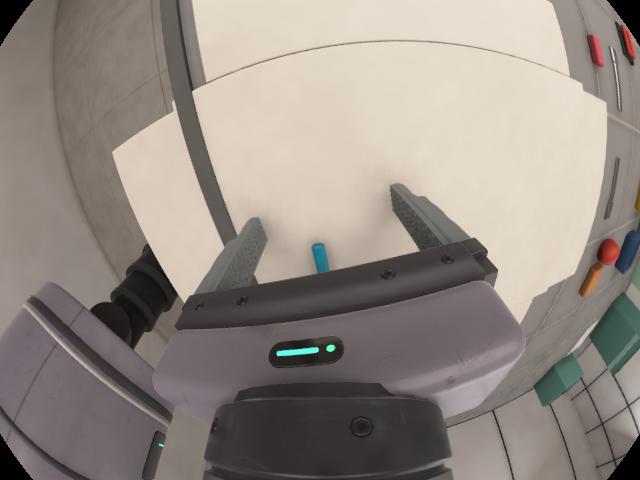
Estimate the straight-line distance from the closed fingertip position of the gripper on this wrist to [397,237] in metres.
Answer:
0.079

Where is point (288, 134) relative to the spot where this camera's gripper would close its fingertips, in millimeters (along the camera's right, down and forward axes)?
(-30, -63, -17)

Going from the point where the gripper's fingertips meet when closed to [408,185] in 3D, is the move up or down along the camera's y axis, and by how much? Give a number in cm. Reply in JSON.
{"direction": "up", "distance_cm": 2.6}

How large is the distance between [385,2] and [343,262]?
0.826ft

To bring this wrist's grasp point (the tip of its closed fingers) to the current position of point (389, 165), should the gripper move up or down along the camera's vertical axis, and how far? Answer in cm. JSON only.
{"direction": "up", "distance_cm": 4.1}

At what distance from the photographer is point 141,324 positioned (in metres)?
0.327

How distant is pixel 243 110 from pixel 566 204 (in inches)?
16.55

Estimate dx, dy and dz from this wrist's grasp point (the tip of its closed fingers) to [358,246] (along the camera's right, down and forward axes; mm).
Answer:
(33, 29, 34)

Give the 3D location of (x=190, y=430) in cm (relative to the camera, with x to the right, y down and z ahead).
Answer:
(-128.7, 189.3, 140.2)

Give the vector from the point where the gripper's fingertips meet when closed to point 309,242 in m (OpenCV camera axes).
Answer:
(-0.015, 0.025, 0.033)

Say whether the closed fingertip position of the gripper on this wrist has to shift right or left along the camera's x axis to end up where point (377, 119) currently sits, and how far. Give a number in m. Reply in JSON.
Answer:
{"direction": "right", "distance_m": 0.042}

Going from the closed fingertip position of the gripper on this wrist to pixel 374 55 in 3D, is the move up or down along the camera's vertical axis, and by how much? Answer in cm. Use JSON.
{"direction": "up", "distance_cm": 12.3}

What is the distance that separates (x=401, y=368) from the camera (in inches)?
1.56

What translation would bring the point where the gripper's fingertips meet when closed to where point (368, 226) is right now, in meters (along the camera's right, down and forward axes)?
(0.041, 0.010, 0.023)

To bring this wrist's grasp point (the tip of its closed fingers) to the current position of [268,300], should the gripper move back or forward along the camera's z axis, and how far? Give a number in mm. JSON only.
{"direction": "back", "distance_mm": 113}

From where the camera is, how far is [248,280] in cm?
14.3

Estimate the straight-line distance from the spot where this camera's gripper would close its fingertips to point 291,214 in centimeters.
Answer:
3.6

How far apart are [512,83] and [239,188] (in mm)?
291

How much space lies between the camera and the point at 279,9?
4.38 inches

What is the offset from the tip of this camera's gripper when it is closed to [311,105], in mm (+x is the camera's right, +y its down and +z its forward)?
(-11, -84, -29)
